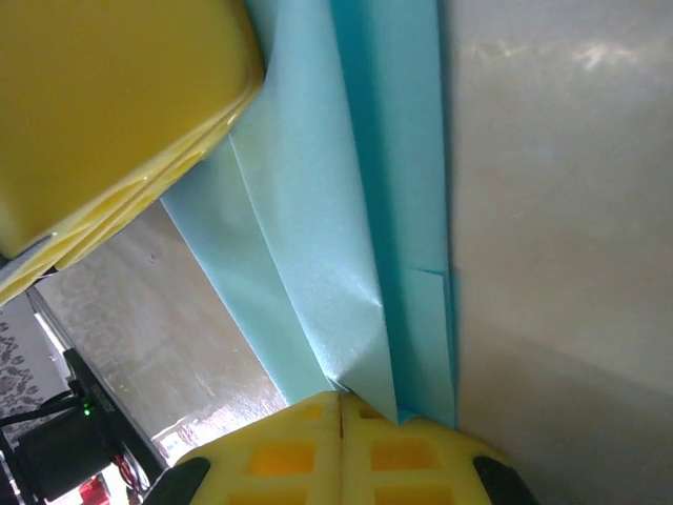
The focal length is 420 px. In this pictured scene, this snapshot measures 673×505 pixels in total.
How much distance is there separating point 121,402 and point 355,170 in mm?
338

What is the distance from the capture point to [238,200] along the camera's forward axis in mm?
95

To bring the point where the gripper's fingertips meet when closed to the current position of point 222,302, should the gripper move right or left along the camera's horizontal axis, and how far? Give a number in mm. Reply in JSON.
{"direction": "left", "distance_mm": 35}

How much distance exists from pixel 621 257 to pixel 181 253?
119 mm

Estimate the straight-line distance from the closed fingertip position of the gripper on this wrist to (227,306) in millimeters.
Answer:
47

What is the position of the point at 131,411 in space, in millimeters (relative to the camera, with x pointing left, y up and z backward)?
(154, -116, -308)

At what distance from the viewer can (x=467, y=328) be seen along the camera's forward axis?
0.064m

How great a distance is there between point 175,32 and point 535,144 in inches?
1.80

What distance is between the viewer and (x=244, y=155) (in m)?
0.081

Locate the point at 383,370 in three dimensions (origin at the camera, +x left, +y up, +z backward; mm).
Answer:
(-9, -22, -79)

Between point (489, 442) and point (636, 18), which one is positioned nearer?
point (636, 18)

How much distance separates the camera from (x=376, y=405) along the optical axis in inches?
3.25

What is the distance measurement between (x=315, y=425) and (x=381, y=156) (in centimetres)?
4.8

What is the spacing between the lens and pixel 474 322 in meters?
0.062

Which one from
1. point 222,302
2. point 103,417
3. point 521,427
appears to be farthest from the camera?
point 103,417

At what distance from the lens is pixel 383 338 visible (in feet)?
0.247

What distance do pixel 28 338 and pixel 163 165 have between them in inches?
27.10

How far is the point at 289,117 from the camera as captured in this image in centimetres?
6.9

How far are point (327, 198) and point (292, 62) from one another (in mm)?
22

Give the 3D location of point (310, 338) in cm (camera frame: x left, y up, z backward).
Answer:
(0.6, -1.8, -9.2)

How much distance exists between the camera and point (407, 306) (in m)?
0.070

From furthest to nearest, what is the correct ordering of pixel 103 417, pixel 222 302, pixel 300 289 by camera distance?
pixel 103 417 > pixel 222 302 > pixel 300 289

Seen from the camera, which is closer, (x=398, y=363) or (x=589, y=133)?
(x=589, y=133)

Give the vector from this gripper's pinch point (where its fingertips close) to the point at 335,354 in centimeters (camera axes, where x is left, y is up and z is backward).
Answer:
(0.1, 1.5, 0.6)

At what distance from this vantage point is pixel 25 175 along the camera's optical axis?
4.4 cm

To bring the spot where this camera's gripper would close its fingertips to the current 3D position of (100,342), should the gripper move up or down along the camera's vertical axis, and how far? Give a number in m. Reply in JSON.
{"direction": "down", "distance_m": 0.026}

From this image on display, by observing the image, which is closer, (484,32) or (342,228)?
(484,32)
